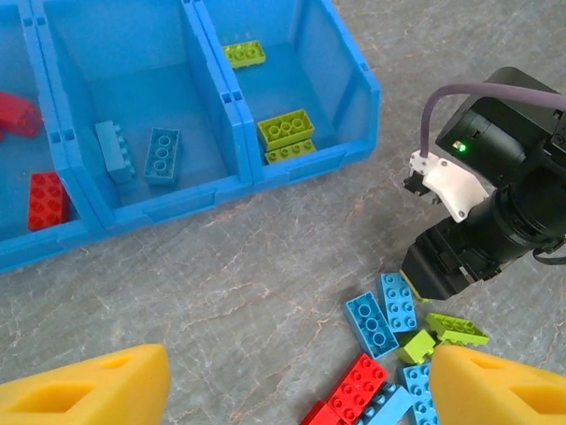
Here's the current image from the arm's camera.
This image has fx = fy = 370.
> To carry the light blue lego located at (368, 322) over to the green brick located at (281, 131), should the arm head toward the right side of the frame?
A: yes
B: no
B
> If the green brick located at (281, 131) were pushed straight toward the light blue lego located at (368, 322), which way would it move from the camera's view, right or left?
A: right
B: left
A
